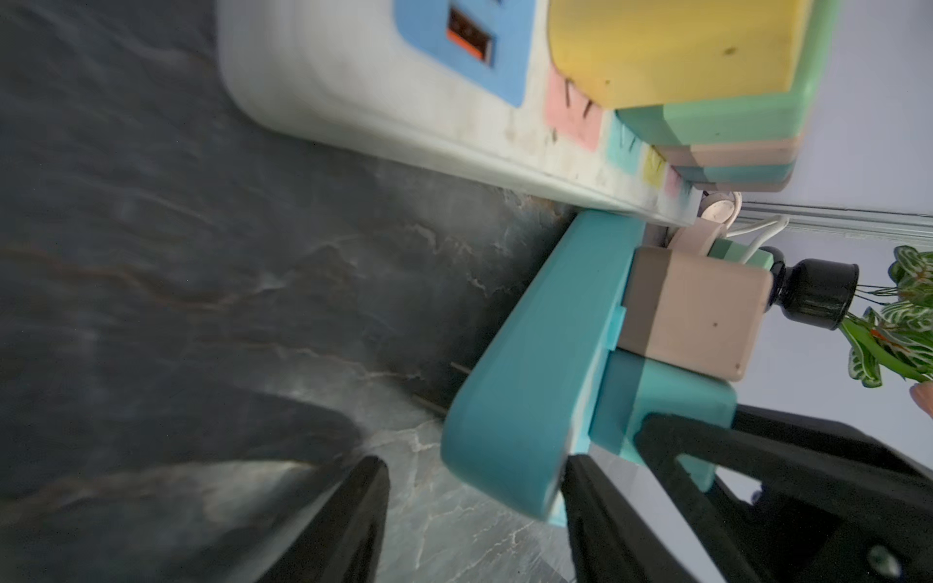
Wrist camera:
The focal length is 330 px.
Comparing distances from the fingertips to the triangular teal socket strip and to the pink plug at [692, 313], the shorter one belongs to the triangular teal socket strip.
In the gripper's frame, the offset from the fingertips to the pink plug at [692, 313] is 8.1 centimetres right, 2.6 centimetres up and 4.1 centimetres forward.
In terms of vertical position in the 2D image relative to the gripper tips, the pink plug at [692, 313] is further up.
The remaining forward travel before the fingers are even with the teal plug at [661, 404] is 2.9 centimetres.
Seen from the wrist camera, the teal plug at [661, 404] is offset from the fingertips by 7.2 centimetres right.
